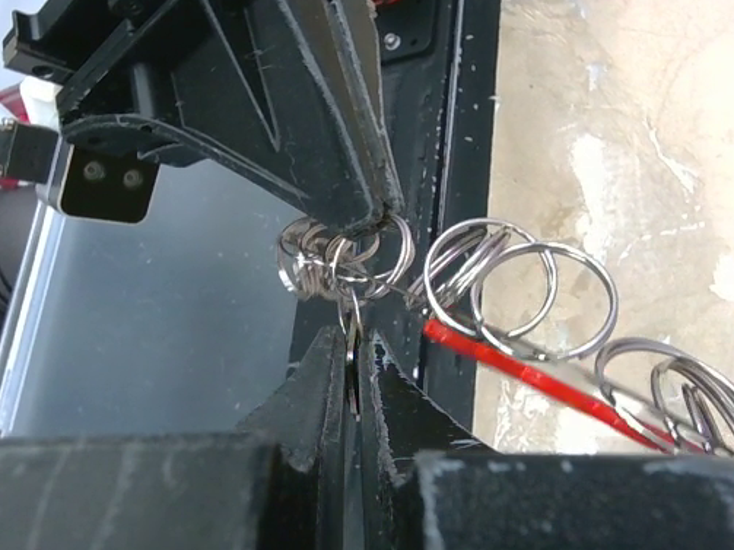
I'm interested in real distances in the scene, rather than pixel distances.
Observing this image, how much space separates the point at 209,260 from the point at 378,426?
1.552 feet

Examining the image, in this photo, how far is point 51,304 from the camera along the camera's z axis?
0.670 meters

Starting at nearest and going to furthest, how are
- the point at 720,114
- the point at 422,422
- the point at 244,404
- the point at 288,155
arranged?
1. the point at 422,422
2. the point at 288,155
3. the point at 720,114
4. the point at 244,404

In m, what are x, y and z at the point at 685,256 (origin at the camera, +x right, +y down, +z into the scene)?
(0.178, -0.011, 0.322)

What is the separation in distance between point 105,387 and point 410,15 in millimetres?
451

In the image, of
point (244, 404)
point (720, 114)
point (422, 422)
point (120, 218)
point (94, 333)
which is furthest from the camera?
point (94, 333)

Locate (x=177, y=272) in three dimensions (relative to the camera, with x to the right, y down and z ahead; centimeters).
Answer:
(-18.4, -0.3, 55.2)

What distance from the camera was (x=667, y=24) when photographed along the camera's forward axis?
36.2cm

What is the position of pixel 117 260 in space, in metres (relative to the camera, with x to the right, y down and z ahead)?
(-0.270, -0.016, 0.615)

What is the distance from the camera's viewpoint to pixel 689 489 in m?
0.032

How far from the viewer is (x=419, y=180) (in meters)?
0.432

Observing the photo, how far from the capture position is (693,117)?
0.339 meters

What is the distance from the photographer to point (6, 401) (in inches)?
26.19

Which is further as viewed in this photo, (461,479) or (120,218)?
(120,218)

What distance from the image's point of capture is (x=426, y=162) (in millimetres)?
433

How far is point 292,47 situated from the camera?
0.483 feet

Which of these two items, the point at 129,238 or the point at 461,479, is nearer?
the point at 461,479

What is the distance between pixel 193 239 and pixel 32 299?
0.294 meters

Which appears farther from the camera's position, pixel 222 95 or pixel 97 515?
pixel 222 95

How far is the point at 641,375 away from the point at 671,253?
0.236 feet

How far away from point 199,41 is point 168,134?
0.097ft

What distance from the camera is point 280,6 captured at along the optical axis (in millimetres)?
138

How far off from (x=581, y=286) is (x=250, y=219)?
0.963 feet
